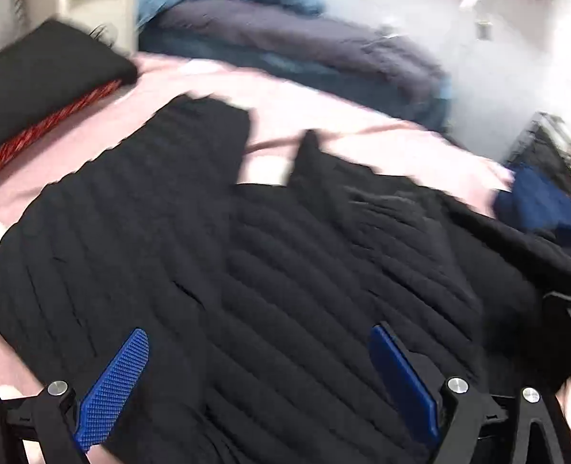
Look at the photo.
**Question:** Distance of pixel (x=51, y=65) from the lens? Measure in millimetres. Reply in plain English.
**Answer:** The depth of pixel (x=51, y=65) is 267 millimetres.

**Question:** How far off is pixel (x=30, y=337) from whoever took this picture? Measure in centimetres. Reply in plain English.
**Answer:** The camera sees pixel (x=30, y=337) at a depth of 13.3 centimetres.

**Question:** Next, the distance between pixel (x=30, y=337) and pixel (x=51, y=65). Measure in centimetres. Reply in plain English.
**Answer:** In the real scene, pixel (x=30, y=337) and pixel (x=51, y=65) are separated by 37.8 centimetres, point to point.

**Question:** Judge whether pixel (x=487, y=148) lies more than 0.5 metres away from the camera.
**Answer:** yes

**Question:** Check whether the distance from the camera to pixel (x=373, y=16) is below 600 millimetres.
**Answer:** no

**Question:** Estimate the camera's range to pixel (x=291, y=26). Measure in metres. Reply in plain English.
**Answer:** The camera sees pixel (x=291, y=26) at a depth of 0.847 metres.

